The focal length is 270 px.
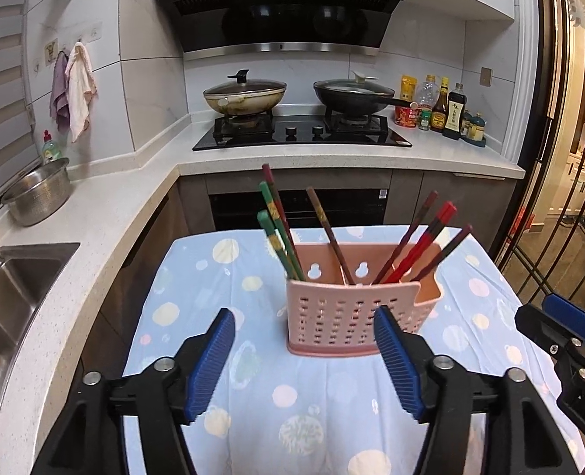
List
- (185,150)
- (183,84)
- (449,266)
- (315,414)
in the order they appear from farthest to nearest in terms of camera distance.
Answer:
1. (183,84)
2. (185,150)
3. (449,266)
4. (315,414)

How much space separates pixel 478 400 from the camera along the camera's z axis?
55 mm

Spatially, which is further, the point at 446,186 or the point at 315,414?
the point at 446,186

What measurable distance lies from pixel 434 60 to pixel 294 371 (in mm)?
1505

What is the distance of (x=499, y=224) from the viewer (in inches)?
38.32

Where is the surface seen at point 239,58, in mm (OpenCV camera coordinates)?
(-256, -833, 1033)

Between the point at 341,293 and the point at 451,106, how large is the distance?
1.144 metres

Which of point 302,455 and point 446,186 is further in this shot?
point 446,186

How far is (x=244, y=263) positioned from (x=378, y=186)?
561 millimetres

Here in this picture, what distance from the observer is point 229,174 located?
78.7cm

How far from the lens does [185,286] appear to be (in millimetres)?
432

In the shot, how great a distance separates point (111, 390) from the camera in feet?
0.205

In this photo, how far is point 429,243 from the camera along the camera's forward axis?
25.5 centimetres

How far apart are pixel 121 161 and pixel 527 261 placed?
1.657 m

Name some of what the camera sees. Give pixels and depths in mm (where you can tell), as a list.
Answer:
- sink (1, 304)
- pink perforated utensil holder (351, 304): 265 mm
- blue dotted cloth (302, 414): 269 mm
- steel colander (37, 194)

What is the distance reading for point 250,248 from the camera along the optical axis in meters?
0.496

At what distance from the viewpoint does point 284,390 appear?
29.6 cm

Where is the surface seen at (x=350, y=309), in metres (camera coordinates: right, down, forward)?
(0.060, 0.076, 0.270)
